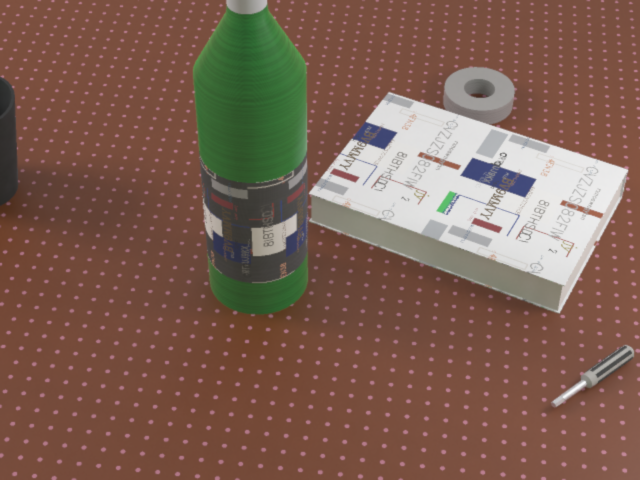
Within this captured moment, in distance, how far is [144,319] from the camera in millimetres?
1150

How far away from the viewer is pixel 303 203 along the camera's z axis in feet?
3.605

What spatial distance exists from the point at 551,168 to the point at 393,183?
150 millimetres

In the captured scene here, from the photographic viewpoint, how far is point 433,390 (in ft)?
3.591

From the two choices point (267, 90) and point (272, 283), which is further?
point (272, 283)

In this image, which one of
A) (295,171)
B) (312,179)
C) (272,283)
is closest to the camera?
(295,171)

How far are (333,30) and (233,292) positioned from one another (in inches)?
16.79

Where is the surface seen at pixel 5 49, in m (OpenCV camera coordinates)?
(-0.340, -0.206, 1.428)

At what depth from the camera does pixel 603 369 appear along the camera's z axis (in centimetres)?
109.4

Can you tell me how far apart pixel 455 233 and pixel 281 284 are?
0.540 feet

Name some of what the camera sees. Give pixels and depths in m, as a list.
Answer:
- book [470,199]: 1.207 m
- screwdriver [598,372]: 1.092 m

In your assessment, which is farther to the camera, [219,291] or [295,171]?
[219,291]

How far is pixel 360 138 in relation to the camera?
1.268 metres

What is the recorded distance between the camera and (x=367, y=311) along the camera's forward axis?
3.797 feet

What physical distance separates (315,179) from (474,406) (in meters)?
0.307

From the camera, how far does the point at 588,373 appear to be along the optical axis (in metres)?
1.091

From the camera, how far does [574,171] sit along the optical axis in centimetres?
123.5

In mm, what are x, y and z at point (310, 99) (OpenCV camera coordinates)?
(-10, -145, 1368)
